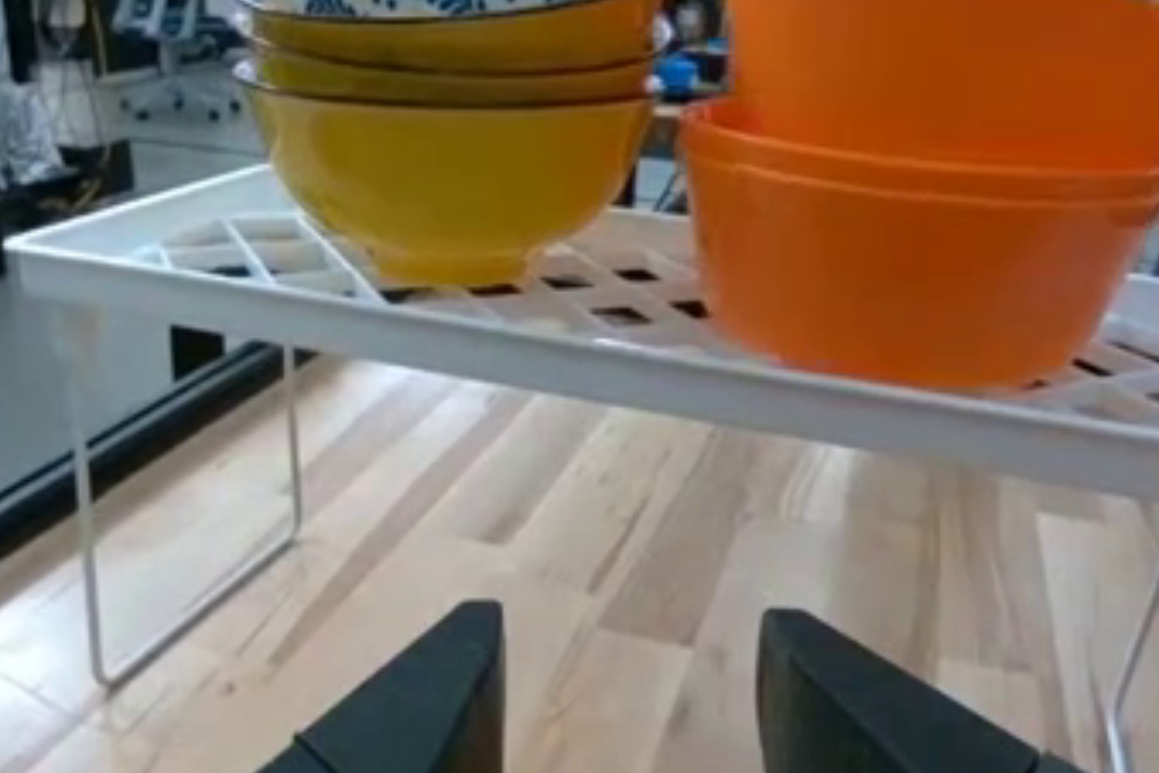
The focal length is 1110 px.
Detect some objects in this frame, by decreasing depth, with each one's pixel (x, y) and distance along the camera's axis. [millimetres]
- yellow patterned bowl: [432, 193], 287 mm
- yellow patterned bowl: [278, 66], 279 mm

